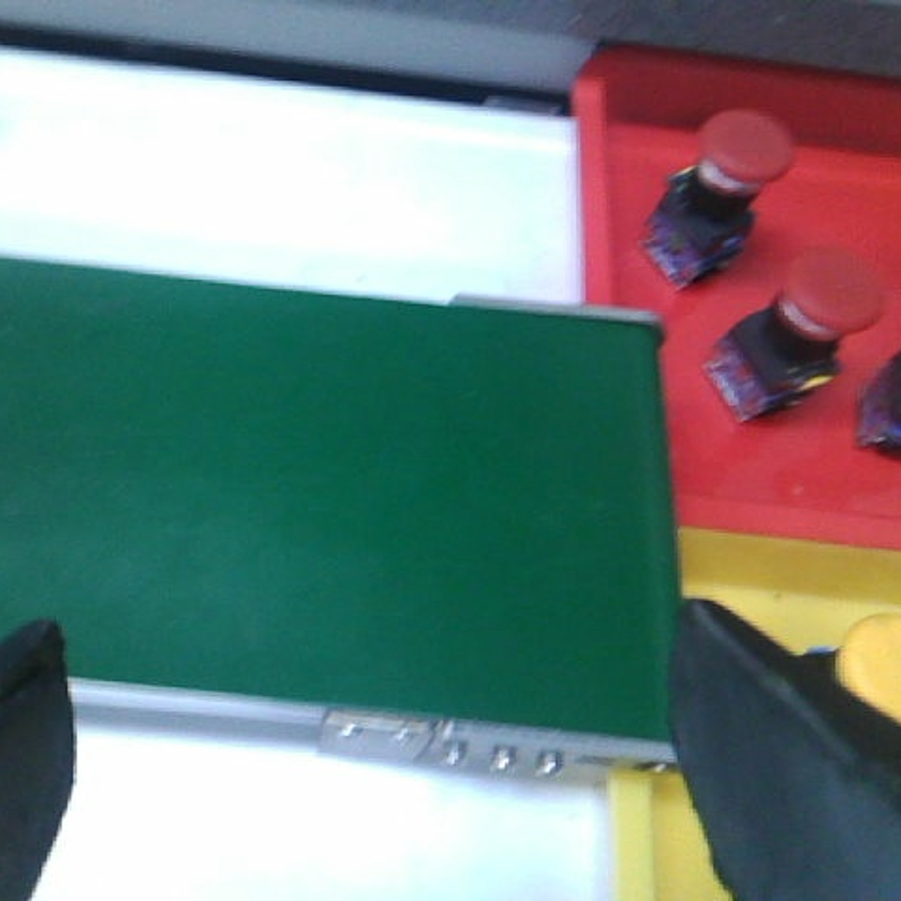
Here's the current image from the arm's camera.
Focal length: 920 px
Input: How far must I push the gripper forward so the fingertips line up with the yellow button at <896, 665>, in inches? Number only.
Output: 5.5
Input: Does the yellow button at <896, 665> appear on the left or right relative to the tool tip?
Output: right
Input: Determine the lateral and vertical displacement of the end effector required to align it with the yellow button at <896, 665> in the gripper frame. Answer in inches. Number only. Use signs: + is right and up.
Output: [6.1, -3.6]
